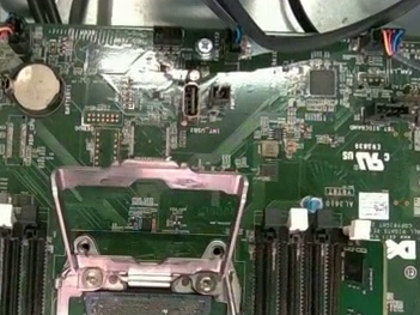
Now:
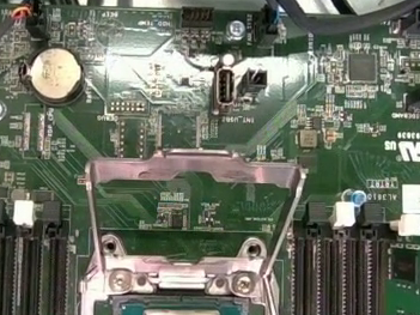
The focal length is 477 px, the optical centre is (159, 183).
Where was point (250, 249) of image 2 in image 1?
[215, 251]
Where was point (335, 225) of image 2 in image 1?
[290, 230]
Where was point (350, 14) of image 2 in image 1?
[311, 33]
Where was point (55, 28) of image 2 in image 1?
[37, 44]
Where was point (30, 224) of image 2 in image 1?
[9, 225]
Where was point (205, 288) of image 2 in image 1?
[171, 286]
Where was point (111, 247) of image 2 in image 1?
[86, 247]
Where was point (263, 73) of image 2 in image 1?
[227, 88]
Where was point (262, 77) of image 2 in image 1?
[226, 91]
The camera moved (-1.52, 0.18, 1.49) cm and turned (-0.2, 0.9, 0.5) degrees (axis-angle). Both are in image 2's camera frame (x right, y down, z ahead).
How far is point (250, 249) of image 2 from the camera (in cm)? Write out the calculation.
Match in image 1: (215, 251)
Lens distortion: small
Without the rotation = (215, 251) rotated by (0.2, -0.9, -0.5) degrees = (208, 249)
Parallax in x = 208 - 250 = -42 px
Pixels from centre = 208 - 159 = 49 px
Depth = (focal length × move right - pixels from centre × move ahead) / parallax = (477 × (-1.52) - 49 × 1.49) / (-42) = (-725.04 - 73.01) / (-42) = -798.05 / (-42) = 19.0 cm
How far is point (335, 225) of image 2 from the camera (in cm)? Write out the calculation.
Match in image 1: (290, 230)
Lens distortion: small
Without the rotation = (290, 230) rotated by (0.2, -0.9, -0.5) degrees = (282, 227)
Parallax in x = 282 - 335 = -53 px
Pixels from centre = 282 - 159 = 123 px
Depth = (focal length × move right - pixels from centre × move ahead) / parallax = (477 × (-1.52) - 123 × 1.49) / (-53) = (-725.04 - 183.27) / (-53) = -908.31 / (-53) = 17.1 cm
